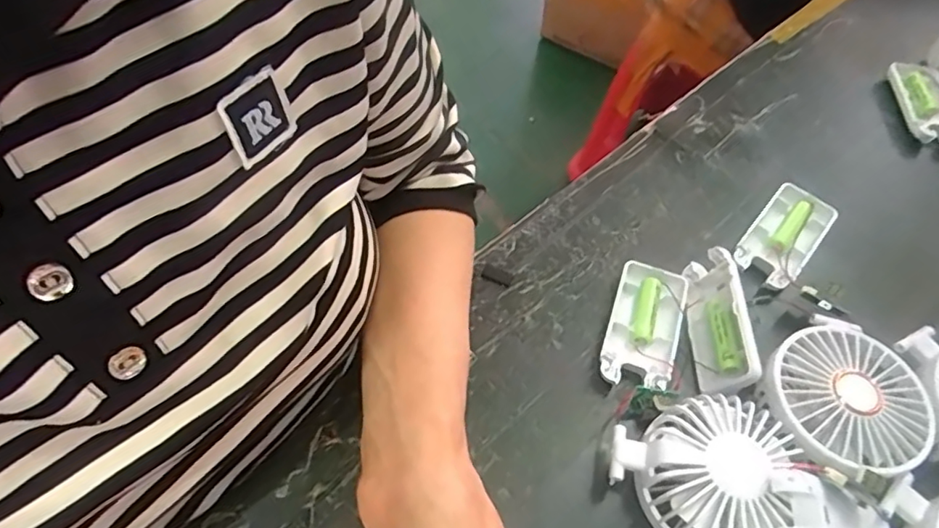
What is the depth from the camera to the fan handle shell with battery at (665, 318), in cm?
38.4
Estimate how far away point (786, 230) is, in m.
0.419
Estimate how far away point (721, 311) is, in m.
0.361
